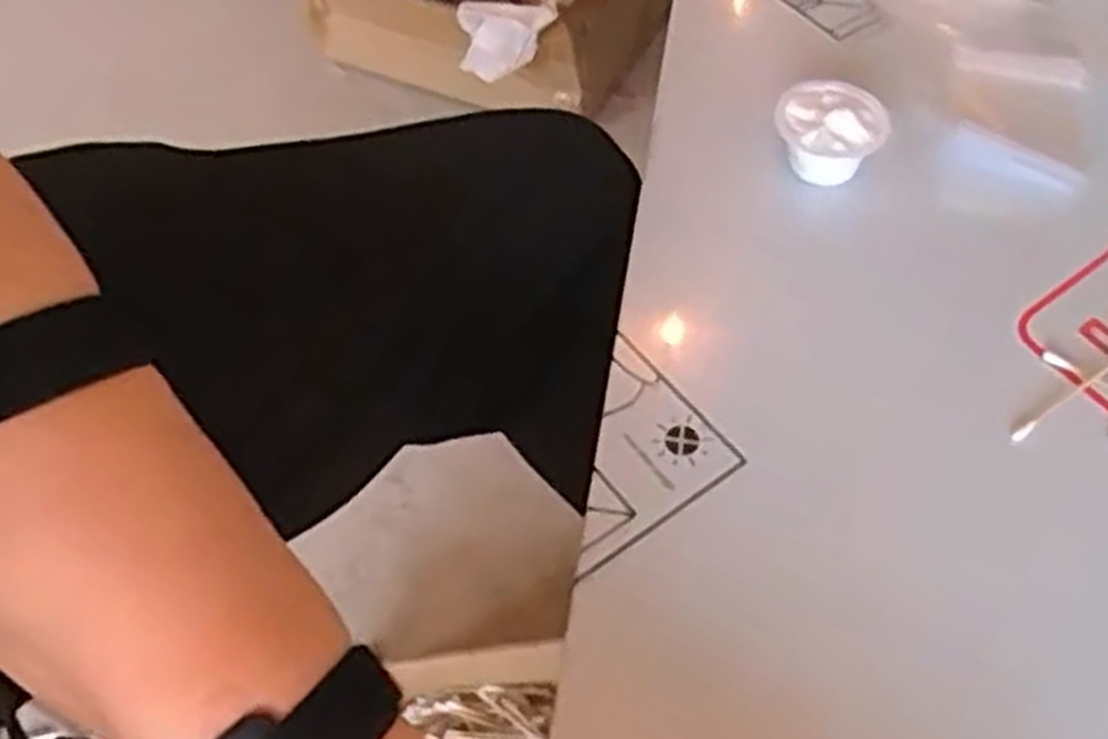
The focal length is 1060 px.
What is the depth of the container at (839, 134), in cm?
52.4
